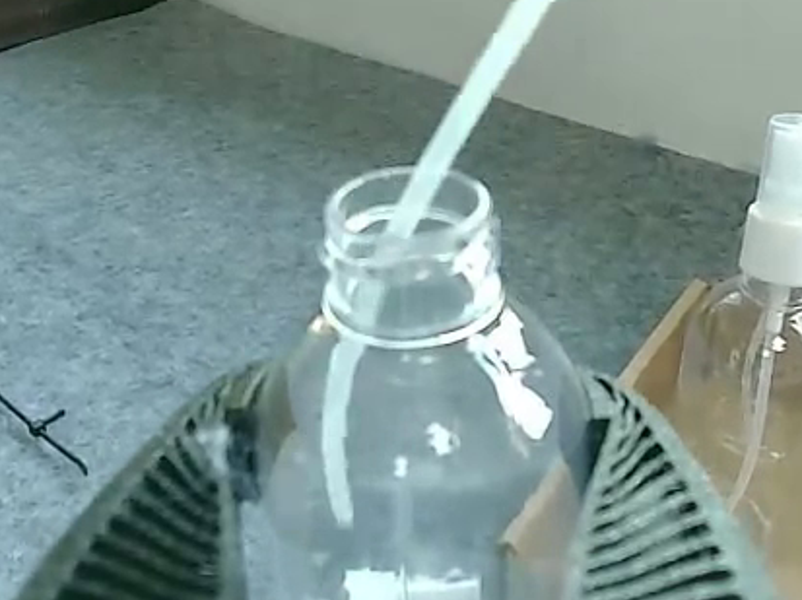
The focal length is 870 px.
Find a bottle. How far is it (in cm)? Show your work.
Position in the image: (402, 463)
Edges: (257, 427), (585, 427)
Size in the image = 585 − 257 = 328 px
Physical size ≈ 4.2 cm
Distance = focal length × physical size ÷ size in the image = 870 × 4.2 ÷ 328 = 11.1 cm
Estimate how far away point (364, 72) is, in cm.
62.0
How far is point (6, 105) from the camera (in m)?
0.584
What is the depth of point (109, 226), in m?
0.457
